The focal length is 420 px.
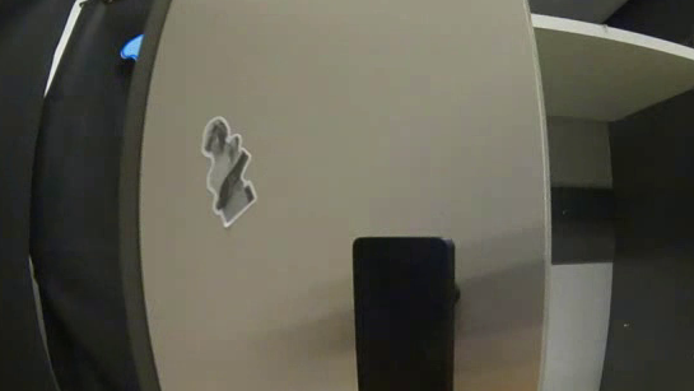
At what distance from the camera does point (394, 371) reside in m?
0.101

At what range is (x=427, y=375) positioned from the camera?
9.8 cm

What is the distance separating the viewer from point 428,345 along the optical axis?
100 mm

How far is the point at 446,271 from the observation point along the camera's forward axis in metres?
0.102

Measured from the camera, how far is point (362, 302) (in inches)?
4.19

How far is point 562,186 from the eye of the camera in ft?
1.482

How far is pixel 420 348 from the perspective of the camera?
0.328ft

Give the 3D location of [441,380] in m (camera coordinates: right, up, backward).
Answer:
(0.024, -0.056, -0.097)

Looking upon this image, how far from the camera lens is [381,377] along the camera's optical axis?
102 millimetres

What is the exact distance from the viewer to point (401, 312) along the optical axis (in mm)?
103
